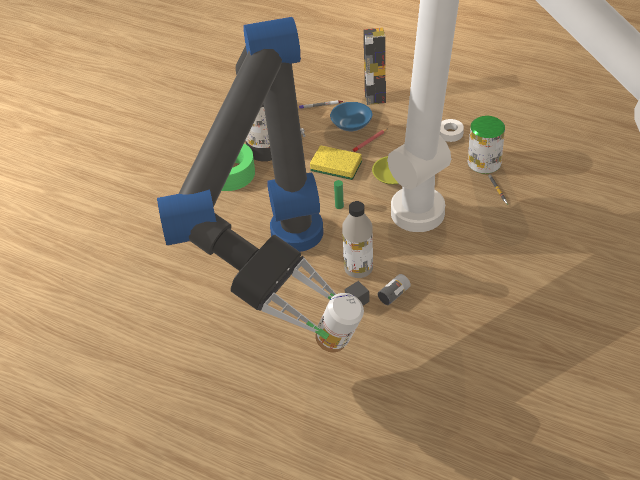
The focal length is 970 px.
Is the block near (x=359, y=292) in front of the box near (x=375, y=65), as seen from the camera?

yes

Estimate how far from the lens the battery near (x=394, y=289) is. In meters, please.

About 1.87 m.

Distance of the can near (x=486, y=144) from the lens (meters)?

2.07 m, roughly.

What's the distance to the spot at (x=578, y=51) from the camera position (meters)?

I'd say 2.43 m.

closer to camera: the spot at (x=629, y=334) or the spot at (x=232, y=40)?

The spot at (x=629, y=334) is closer.

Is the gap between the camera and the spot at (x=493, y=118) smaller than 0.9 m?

no

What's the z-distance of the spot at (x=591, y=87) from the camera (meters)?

Close to 2.32 m.

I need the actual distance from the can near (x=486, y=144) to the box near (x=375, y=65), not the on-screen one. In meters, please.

~0.35 m

